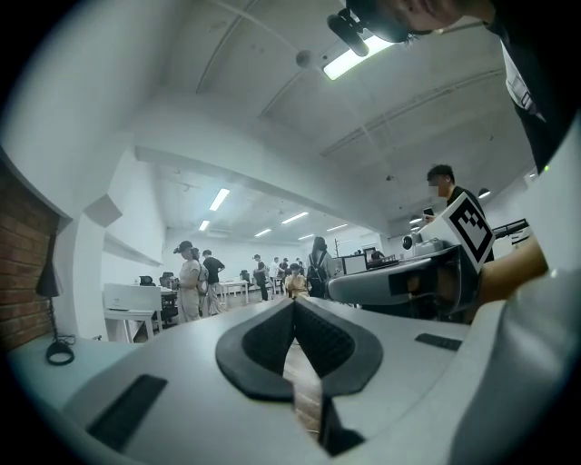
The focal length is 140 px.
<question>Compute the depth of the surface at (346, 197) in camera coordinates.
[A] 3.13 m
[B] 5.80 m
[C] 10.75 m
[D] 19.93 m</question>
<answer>A</answer>
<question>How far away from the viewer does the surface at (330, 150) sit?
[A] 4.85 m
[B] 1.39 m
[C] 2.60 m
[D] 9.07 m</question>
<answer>C</answer>
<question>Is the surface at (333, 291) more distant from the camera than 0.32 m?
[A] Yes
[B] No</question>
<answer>B</answer>
